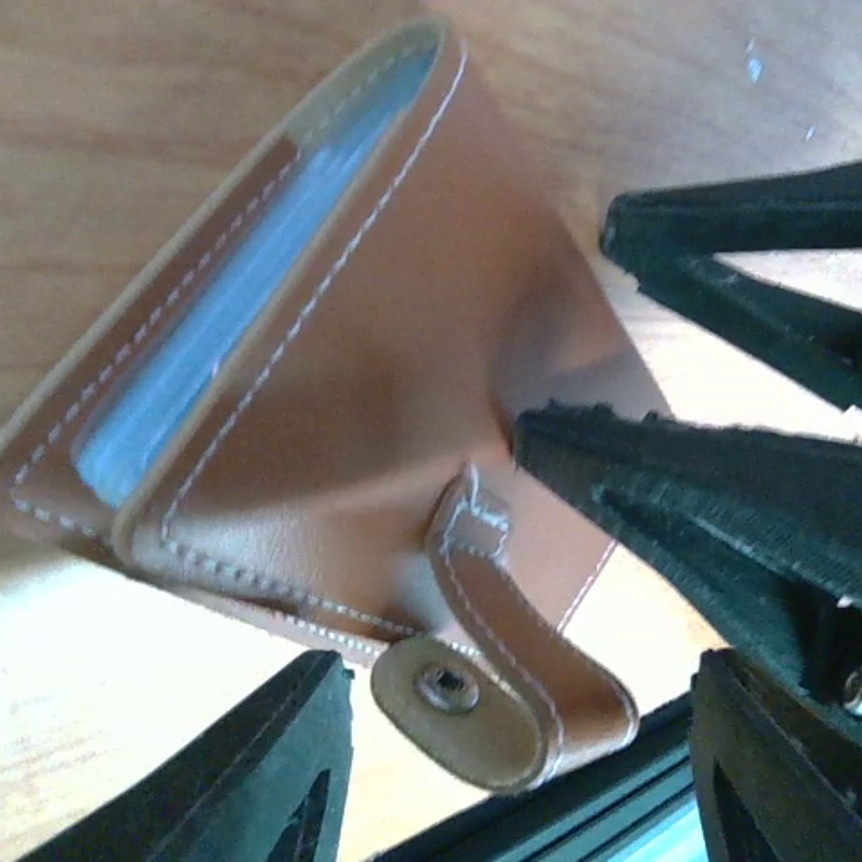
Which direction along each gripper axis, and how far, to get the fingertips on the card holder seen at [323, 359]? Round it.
Left 2 cm, up 5 cm and forward 0 cm
